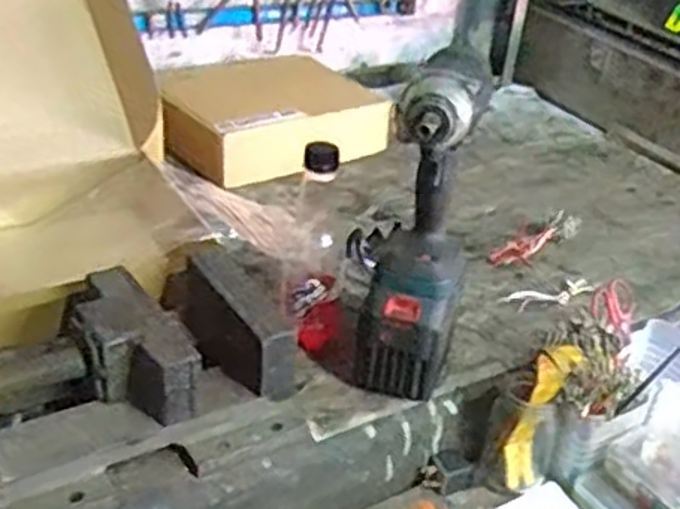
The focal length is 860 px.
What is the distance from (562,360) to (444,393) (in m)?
0.135

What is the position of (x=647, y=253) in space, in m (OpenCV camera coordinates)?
(0.394, -0.002, 1.048)

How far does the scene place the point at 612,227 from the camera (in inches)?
43.14

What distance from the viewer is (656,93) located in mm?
1312

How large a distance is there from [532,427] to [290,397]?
218mm

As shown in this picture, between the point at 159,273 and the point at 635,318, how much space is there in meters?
0.490

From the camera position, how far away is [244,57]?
128.1 cm

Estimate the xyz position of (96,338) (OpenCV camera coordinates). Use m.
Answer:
(-0.175, 0.063, 0.667)

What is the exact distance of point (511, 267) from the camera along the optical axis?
3.224ft

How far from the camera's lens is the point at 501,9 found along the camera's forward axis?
1552mm

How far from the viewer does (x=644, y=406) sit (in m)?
0.781

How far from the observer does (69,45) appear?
38.99 inches

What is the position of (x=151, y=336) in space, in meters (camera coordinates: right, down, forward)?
(-0.136, 0.063, 0.667)

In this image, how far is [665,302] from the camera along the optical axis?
0.952 metres

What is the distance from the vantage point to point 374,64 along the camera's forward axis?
141.6 cm

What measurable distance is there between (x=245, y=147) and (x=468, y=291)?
0.348m
